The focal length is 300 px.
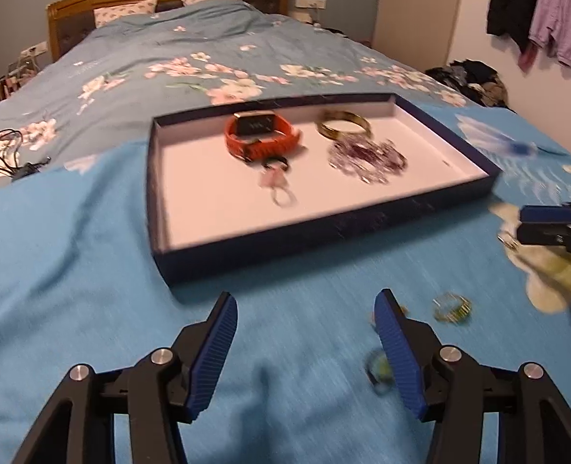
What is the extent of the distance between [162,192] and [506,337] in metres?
0.278

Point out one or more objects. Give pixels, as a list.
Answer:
- blurred green-and-yellow ring (377, 369)
- gold-toned ring (451, 309)

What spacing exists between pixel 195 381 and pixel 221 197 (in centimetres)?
17.4

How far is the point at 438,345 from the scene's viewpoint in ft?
0.255

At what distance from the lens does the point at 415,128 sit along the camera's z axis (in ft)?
1.074

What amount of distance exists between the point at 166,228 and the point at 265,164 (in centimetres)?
10.3

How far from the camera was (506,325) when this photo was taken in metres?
0.153

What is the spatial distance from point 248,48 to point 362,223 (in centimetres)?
106.0

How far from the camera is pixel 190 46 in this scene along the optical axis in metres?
0.886

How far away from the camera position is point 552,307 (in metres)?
0.157

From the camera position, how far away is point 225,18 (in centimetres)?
138.7

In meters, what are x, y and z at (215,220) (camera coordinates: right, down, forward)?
(-0.051, -0.008, 0.213)

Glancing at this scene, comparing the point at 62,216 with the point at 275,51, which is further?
the point at 275,51

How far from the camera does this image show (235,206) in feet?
0.736

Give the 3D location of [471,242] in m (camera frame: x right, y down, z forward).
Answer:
(0.147, 0.009, 0.206)

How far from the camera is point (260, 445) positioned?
0.112m

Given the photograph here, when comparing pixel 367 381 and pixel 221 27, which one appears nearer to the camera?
pixel 367 381

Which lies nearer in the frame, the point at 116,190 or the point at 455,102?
the point at 116,190
